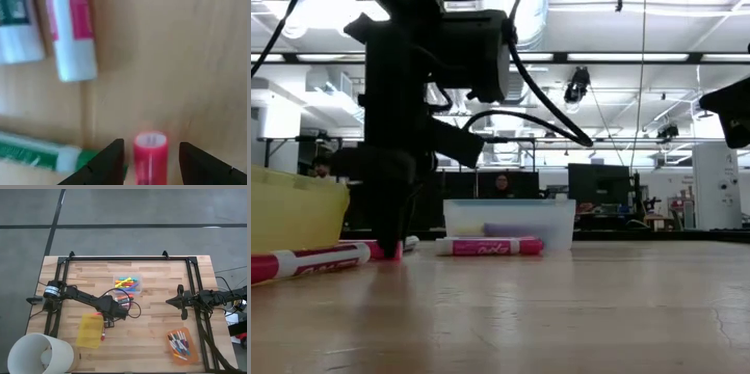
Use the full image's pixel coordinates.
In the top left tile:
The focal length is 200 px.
1. What translation of the gripper, in its own frame, lands the fingertips on the pink marker seen at [150, 172]? A rough figure will do.
0 centimeters left, 1 centimeter down and 1 centimeter back
